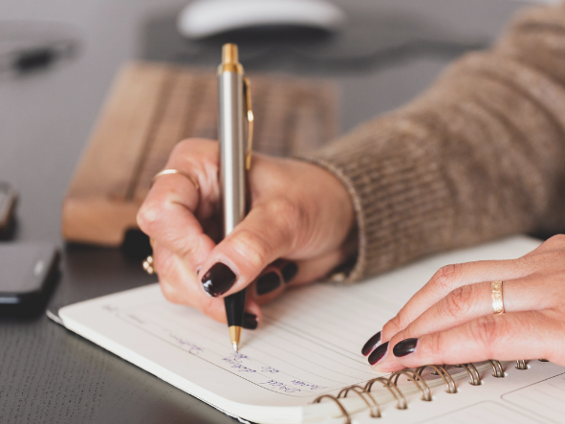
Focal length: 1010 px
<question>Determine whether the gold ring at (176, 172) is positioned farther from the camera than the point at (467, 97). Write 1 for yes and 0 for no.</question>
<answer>0</answer>
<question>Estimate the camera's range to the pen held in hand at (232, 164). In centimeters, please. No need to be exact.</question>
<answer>Close to 42 cm.</answer>
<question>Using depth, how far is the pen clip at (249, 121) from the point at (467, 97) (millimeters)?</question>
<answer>It's about 181 mm.</answer>
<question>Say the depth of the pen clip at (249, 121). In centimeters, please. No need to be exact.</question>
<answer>It's about 43 cm away.</answer>
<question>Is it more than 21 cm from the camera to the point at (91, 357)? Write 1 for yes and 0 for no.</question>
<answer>1</answer>
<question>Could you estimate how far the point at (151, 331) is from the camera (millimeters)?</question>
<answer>412 mm, roughly.</answer>
